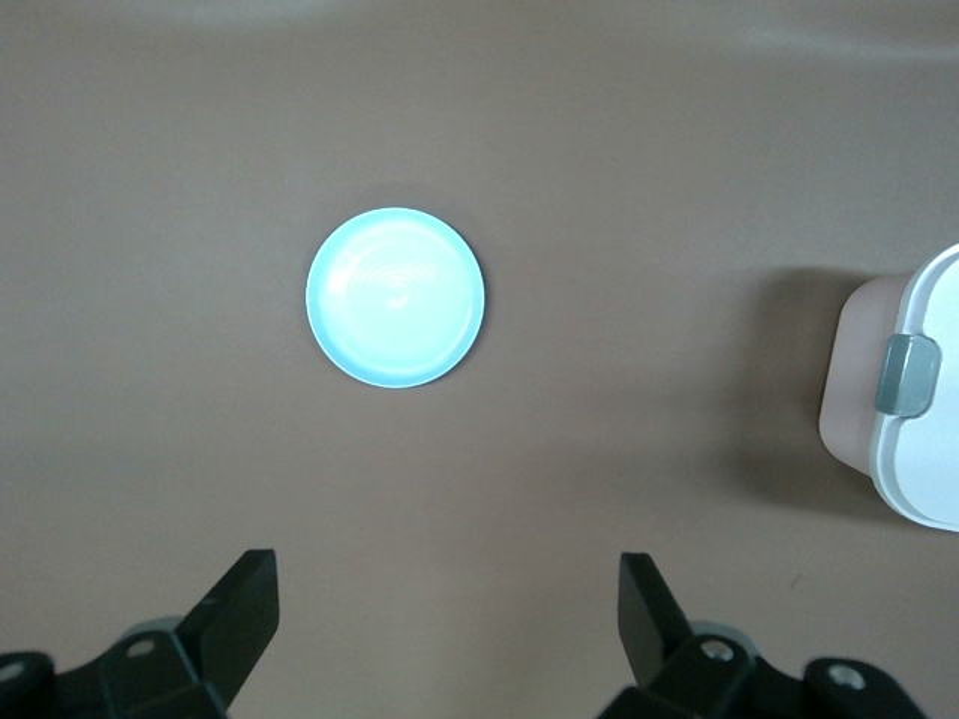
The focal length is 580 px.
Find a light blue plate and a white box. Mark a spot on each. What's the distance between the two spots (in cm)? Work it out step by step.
Light blue plate: at (397, 297), depth ≈ 61.3 cm
White box: at (917, 435), depth ≈ 46.2 cm
Gap in the image plane ≈ 45.7 cm
Depth gap = 61.3 - 46.2 = 15.1 cm
Straight-line distance = √(gap in the image plane² + depth gap²) = √(45.7² + 15.1²) = 48.1 cm
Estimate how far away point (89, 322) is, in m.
0.629
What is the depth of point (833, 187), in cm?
59.6
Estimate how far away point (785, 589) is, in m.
0.634
